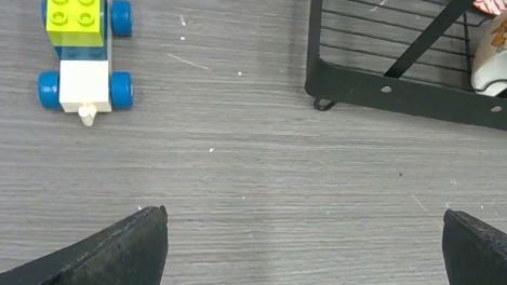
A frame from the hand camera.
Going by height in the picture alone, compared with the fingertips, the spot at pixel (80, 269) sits lower.
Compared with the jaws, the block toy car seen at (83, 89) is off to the left.
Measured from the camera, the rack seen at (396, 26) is 43.6 centimeters away.
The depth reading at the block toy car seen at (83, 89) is 32.7 centimeters.
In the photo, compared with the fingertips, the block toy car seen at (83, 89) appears higher.
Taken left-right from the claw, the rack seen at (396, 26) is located 8.2 centimeters to the right.
